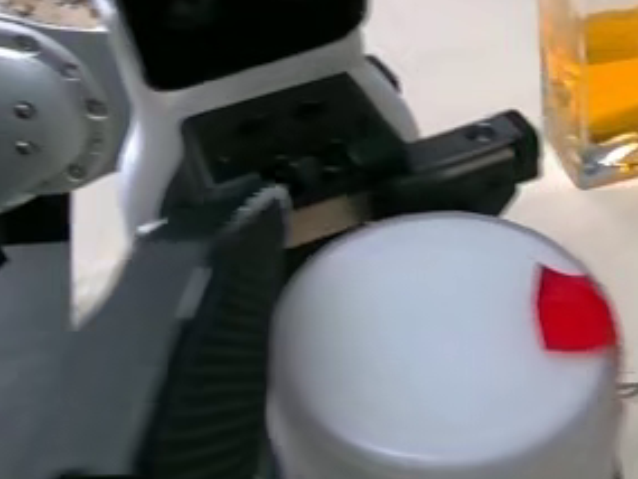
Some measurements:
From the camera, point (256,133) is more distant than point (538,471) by 7 cm.
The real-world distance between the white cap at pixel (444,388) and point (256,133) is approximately 8 cm.
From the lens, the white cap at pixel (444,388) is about 9 cm away.
